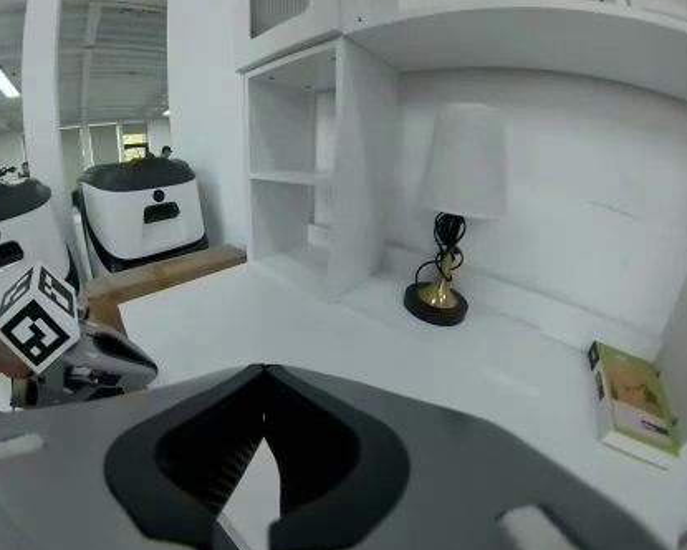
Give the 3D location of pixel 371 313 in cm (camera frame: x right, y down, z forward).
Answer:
(5.6, 7.7, 51.0)

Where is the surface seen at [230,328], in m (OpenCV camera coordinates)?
(-0.200, 0.103, 0.423)

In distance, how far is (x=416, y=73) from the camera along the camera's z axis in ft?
1.564

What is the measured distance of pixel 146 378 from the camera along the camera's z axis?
0.233 meters

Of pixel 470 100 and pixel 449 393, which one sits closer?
pixel 449 393

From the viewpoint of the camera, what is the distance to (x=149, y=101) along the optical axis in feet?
8.078

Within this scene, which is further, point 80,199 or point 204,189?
point 204,189

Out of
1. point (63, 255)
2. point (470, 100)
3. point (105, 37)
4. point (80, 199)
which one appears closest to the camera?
point (470, 100)

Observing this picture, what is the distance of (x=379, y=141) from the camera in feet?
1.588

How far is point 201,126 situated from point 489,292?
1382 mm

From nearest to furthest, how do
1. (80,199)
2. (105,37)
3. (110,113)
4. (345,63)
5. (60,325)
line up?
(60,325) < (345,63) < (80,199) < (105,37) < (110,113)

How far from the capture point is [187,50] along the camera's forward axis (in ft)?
2.862

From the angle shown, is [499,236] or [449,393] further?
[499,236]

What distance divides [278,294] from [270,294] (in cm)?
1.9

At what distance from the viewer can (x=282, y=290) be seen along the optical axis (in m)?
0.563

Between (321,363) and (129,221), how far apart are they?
0.932 m

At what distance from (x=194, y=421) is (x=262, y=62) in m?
0.600

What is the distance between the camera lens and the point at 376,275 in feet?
2.125

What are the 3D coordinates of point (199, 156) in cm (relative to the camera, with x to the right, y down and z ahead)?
(-74.9, -63.9, 109.2)

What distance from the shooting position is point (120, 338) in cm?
23.3

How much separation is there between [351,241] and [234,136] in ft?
2.567

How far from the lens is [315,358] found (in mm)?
397

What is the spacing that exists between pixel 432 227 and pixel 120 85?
4448 millimetres
